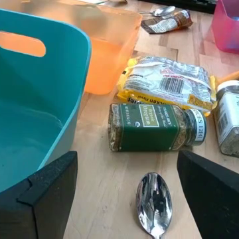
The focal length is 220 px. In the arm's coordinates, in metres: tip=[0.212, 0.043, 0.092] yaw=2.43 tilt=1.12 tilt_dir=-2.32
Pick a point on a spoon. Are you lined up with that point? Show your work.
Spoon: pixel (154, 200)
Where the gripper would land, going straight down: (111, 232)
Offset right in the image ≈ 0.039 m
Offset up in the image ≈ 0.025 m
Image right, in the arm's axes = (cos(yaw), sin(yaw)) = (cos(2.43), sin(2.43)) = (-0.757, 0.653)
Image up, in the arm's axes = (-sin(yaw), cos(yaw)) = (-0.653, -0.757)
Move = offset right × image right + offset up × image up = 0.039 × (-0.757, 0.653) + 0.025 × (-0.653, -0.757) = (-0.046, 0.007) m
Goal = tip + move = (0.212, 0.043) + (-0.046, 0.007) = (0.166, 0.050) m
Length of the move = √((-0.046)² + 0.007²) = 0.047 m
Lined up (within 0.02 m)? 0.047 ≥ 0.02, so no
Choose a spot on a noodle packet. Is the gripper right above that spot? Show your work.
Noodle packet: pixel (170, 79)
Where the gripper would land, going straight down: (111, 232)
Offset right in the image ≈ 0.078 m
Offset up in the image ≈ 0.181 m
Image right, in the arm's axes = (cos(yaw), sin(yaw)) = (cos(2.43), sin(2.43)) = (-0.757, 0.653)
Image up, in the arm's axes = (-sin(yaw), cos(yaw)) = (-0.653, -0.757)
Move = offset right × image right + offset up × image up = 0.078 × (-0.757, 0.653) + 0.181 × (-0.653, -0.757) = (-0.177, -0.086) m
Goal = tip + move = (0.212, 0.043) + (-0.177, -0.086) = (0.035, -0.043) m
Length of the move = √((-0.177)² + (-0.086)²) = 0.197 m
Lined up (within 0.02 m)? 0.197 ≥ 0.02, so no
